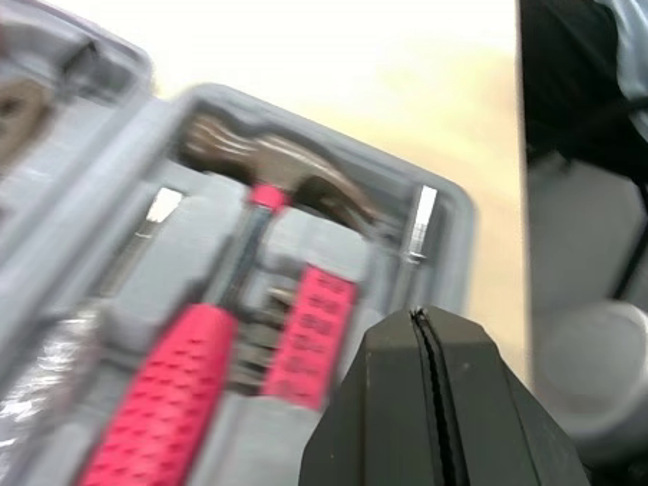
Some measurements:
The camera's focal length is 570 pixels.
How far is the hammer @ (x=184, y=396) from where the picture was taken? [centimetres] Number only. 14.1
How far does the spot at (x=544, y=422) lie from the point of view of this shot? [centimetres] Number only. 6.3
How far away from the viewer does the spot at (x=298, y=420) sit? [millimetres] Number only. 143
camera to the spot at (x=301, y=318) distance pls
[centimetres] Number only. 16.3
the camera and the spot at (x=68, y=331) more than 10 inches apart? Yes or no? no
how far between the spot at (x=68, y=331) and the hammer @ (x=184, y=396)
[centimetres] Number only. 3.6
